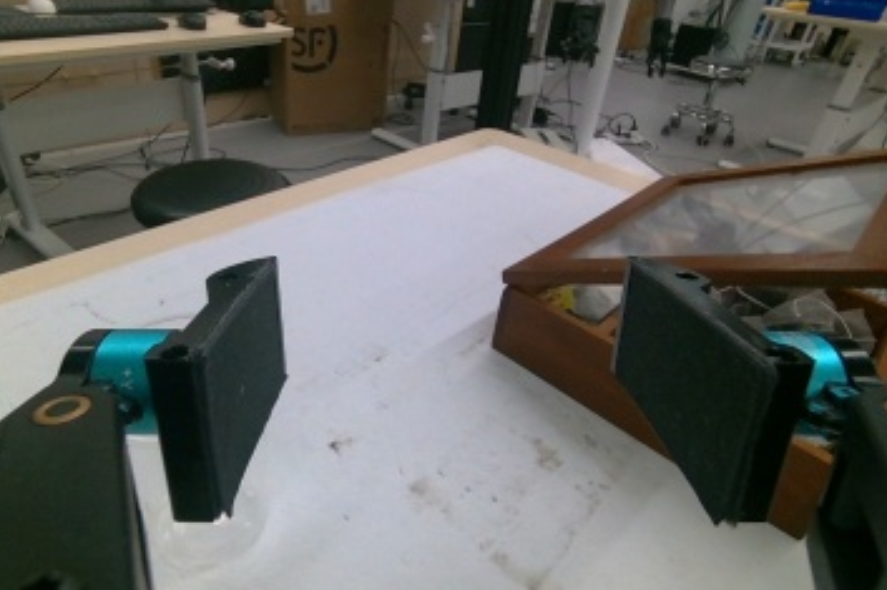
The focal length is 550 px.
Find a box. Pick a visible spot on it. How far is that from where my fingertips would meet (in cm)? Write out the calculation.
Where the fingertips would meet: at (450, 298), depth ~ 11.2 cm
Box: at (330, 64), depth ~ 251.0 cm
Ahead = object depth - fingertip depth = 251.0 - 11.2 = 239.8 cm
Right of the fingertips ~ -34.2 cm
Down from the fingertips ~ -103.9 cm
Total distance = sqrt(ahead**2 + right**2 + down**2) = sqrt(239.8**2 + (-34.2)**2 + (-103.9)**2) = 263.6 cm
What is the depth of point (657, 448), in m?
0.31
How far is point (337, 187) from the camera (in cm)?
58.5
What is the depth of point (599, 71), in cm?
214.3
